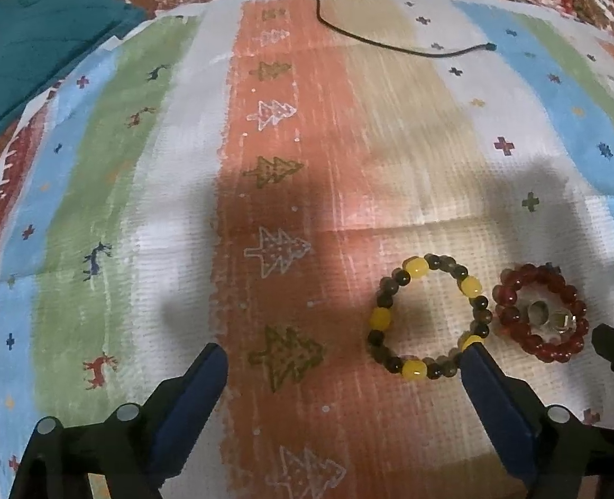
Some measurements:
- How much more distant from the viewpoint is the point at 136,62 than the point at 162,193, in inches? Just the number.
= 4.2
- From the point at 270,476, how far is the point at 303,445, in inches? Just the number.
= 1.0
- The point at 331,7 closer than 30in to the lens? (Y/N)
= Y
- Looking from the camera, how much further away is the point at 367,289 than the point at 270,476, in inches? Just the number.
= 1.9
- What depth does the camera see the point at 512,154 at, in inches? Just the number.
= 8.8
- I'd like the distance from the camera to the point at 303,445. (in inches) Just the number.
= 6.0
